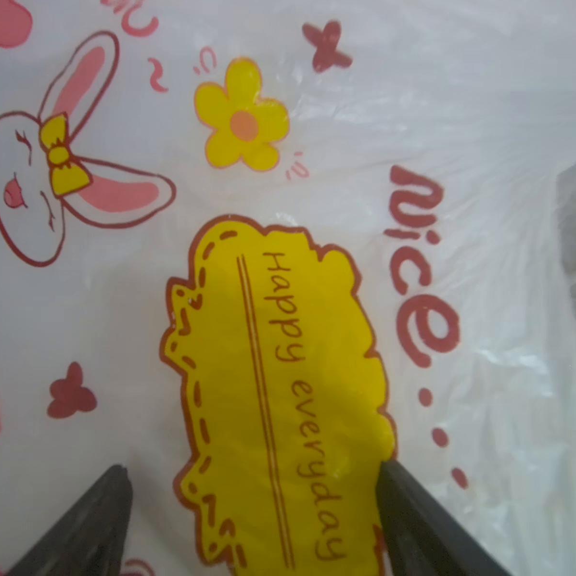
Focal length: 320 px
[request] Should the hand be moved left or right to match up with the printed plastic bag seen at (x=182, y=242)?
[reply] Easy: left.
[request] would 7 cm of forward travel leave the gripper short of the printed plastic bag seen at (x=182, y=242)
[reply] No.
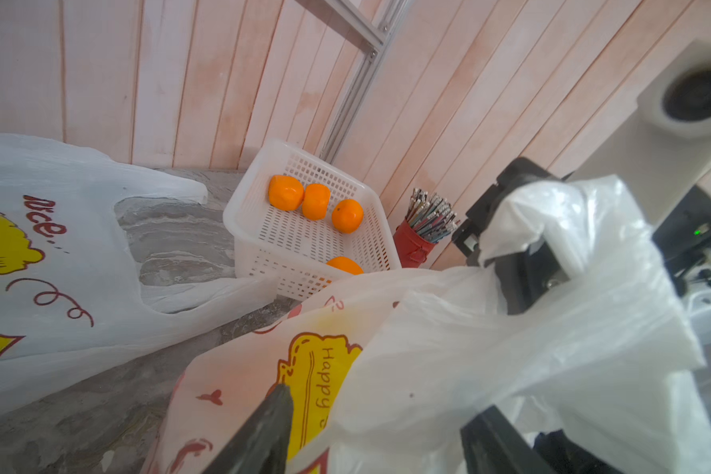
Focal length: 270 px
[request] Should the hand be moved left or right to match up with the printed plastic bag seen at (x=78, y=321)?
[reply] Easy: left.
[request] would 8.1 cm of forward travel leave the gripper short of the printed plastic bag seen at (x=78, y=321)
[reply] Yes.
